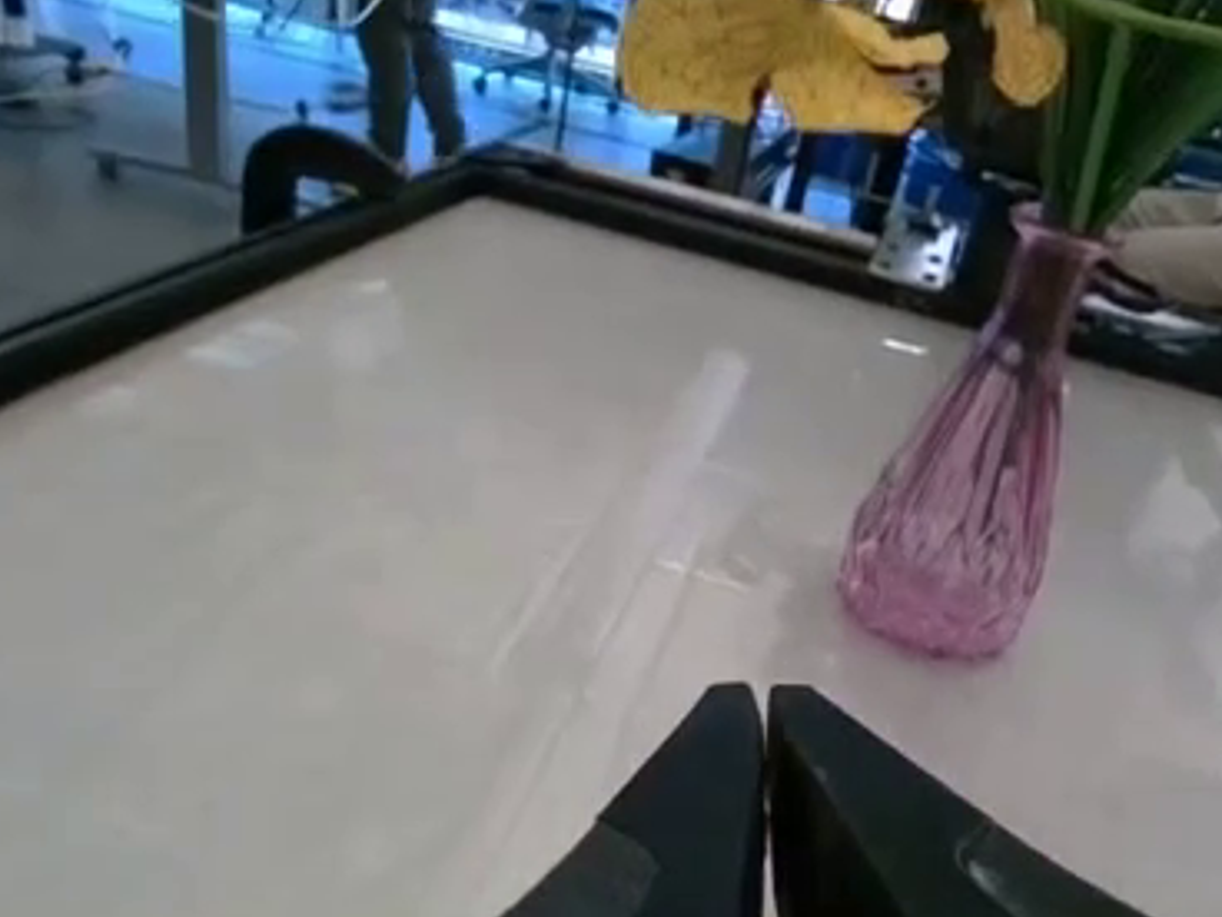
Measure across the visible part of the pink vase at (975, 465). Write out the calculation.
Physical span ~ 14.5 cm
Opposite edges: (914, 649), (1054, 230)
Apparent span = sqrt((1054 - 914)**2 + (649 - 230)**2) = 442 px
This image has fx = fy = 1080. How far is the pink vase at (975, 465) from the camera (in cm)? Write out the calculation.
Distance = focal length * physical span / apparent span = 1080 * 14.5 / 442 = 35.4 cm
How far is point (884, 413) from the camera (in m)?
0.561
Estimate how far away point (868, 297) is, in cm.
71.1
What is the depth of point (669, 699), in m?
0.337
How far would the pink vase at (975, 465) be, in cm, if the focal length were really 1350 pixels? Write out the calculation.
Distance = focal length * physical span / apparent span = 1350 * 14.5 / 442 = 44.3 cm
